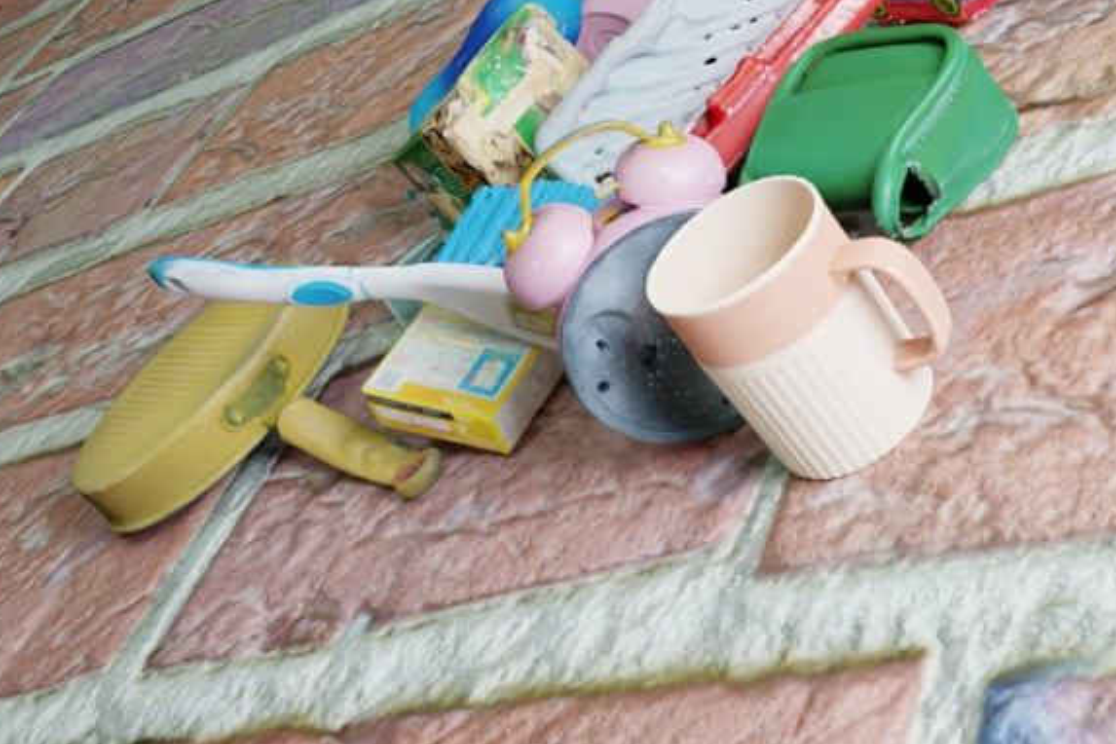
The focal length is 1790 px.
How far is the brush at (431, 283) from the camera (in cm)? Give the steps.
Edges: (148, 265), (556, 319)
Physical span across the line of sight ~ 21.8 cm
Span in the image = sqrt((556 - 148)**2 + (319 - 265)**2) = 412 px
Distance from the camera = focal length * physical span / span in the image = 1790 * 21.8 / 412 = 94.7 cm
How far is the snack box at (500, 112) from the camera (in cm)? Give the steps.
Edges: (561, 32), (429, 204)
Physical span across the line of sight ~ 13.7 cm
Span in the image = sqrt((561 - 429)**2 + (204 - 32)**2) = 217 px
Distance from the camera = focal length * physical span / span in the image = 1790 * 13.7 / 217 = 113.0 cm
